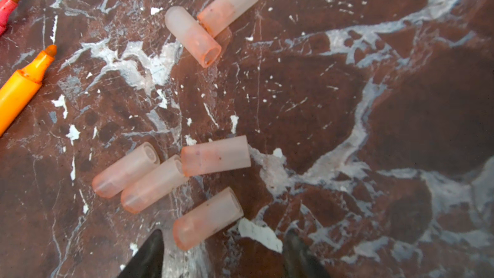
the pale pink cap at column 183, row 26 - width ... 15 millimeters
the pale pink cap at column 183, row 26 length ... 39 millimeters
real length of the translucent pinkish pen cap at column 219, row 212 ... 40 millimeters
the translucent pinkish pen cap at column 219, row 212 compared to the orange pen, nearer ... the translucent pinkish pen cap
